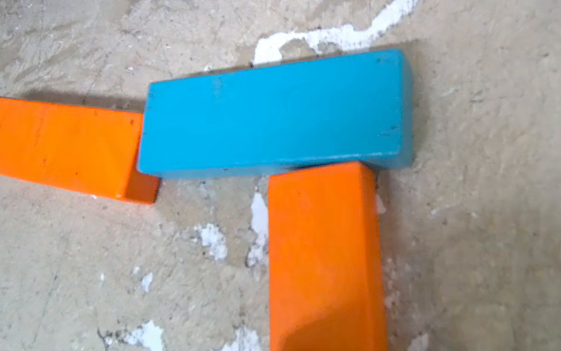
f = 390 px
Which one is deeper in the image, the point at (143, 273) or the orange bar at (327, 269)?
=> My answer is the point at (143, 273).
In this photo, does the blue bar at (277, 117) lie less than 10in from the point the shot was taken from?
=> Yes
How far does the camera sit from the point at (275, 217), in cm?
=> Estimated at 11.0cm.
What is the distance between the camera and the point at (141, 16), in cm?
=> Close to 18.0cm.
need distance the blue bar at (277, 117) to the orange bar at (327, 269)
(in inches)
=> That's roughly 1.7in.
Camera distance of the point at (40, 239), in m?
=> Close to 0.182m.
